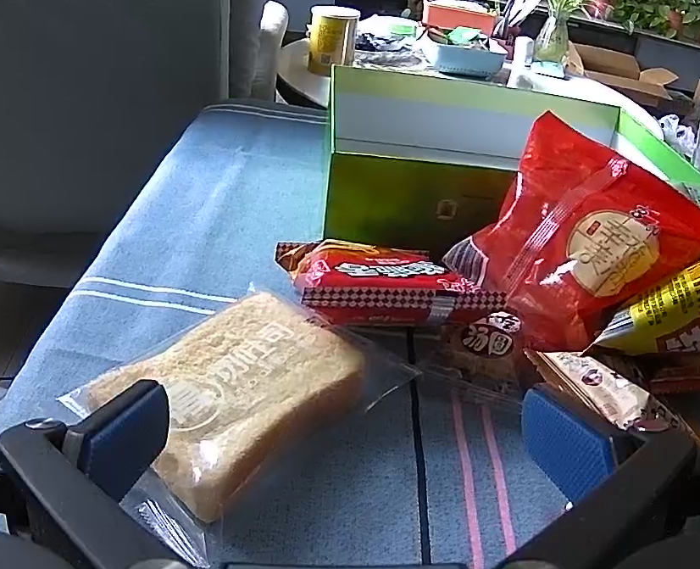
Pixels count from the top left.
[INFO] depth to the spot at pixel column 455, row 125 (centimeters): 53.6
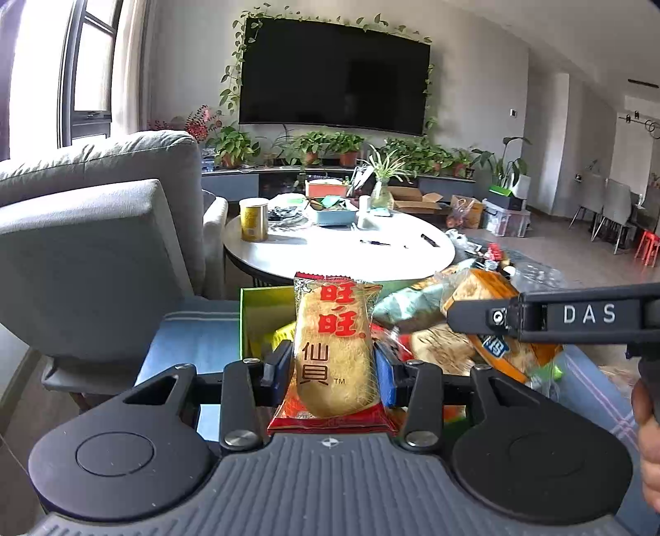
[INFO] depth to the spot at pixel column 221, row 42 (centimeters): 175.7
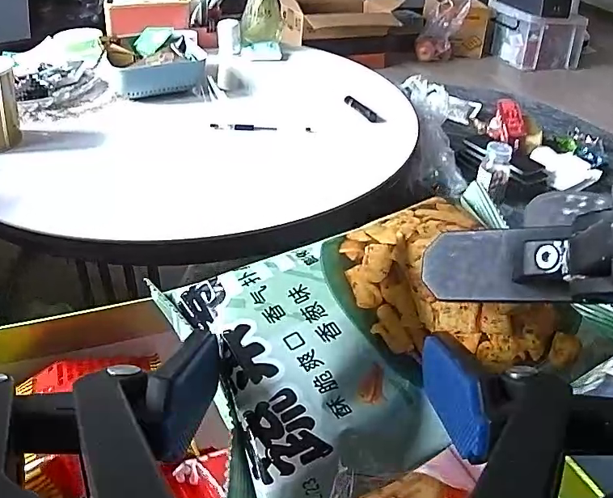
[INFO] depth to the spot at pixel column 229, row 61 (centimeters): 109.3
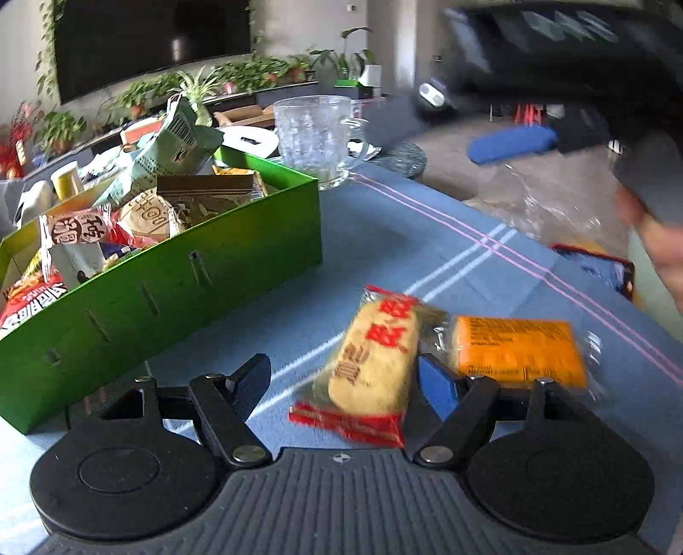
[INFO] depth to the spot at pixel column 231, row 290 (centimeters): 19.9
